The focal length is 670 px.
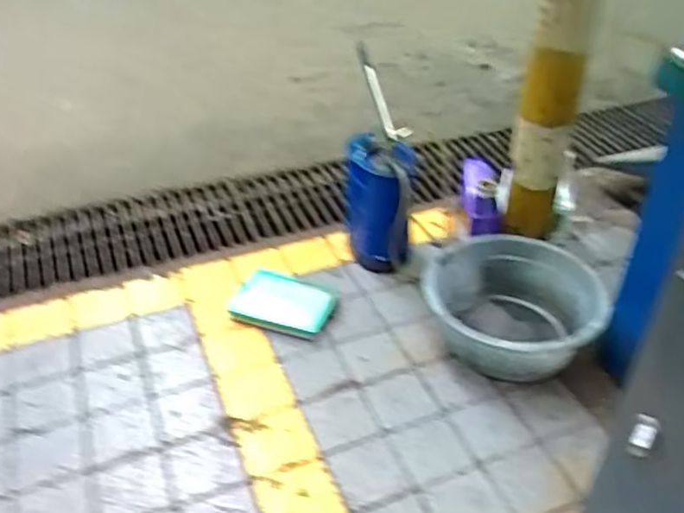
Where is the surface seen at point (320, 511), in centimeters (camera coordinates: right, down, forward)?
(-4.2, 51.3, 134.0)

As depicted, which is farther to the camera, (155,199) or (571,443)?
(155,199)

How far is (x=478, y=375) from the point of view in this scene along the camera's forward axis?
1.603 m

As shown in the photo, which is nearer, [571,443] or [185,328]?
[571,443]

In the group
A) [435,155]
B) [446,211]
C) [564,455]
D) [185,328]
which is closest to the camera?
[564,455]

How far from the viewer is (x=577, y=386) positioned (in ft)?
5.507

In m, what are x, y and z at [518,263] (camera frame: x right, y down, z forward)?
(0.471, 0.020, 1.766)

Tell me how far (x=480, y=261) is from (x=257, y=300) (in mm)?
621

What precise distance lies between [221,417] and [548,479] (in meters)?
0.735

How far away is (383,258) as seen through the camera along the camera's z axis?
193.1cm

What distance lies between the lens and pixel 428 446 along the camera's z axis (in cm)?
146.4

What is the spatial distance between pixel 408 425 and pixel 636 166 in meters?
1.255

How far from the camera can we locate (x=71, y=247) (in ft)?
7.186

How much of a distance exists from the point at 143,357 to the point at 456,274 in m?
0.844

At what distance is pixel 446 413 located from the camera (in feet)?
5.051

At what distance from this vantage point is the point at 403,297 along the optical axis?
1856 millimetres

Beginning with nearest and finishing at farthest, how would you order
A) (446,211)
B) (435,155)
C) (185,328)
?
(185,328), (446,211), (435,155)

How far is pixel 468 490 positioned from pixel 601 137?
1.409 m

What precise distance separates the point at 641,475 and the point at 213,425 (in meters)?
0.919

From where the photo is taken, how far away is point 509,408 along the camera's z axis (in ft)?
5.063

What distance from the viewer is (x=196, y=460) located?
1.446m

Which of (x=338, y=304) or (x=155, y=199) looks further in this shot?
(x=155, y=199)

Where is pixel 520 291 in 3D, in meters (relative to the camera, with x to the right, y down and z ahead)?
(0.480, 0.094, 1.786)
